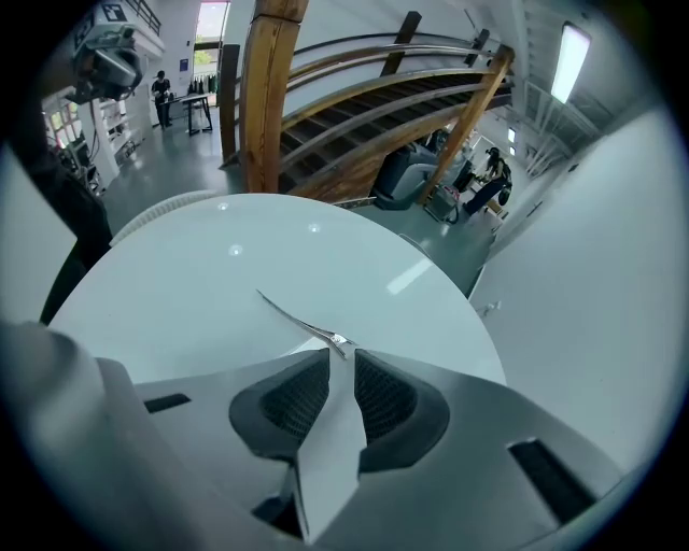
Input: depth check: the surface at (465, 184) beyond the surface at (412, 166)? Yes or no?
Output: Yes
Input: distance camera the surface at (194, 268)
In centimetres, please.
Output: ~12.5 cm
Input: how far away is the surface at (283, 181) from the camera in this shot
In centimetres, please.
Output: ~106.5 cm
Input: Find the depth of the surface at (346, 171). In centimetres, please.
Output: ~113.3 cm
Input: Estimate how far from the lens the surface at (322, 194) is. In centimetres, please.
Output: ~119.5 cm
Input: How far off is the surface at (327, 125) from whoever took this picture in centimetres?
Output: ~121.5 cm
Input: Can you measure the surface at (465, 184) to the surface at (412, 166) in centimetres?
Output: ~195.9 cm
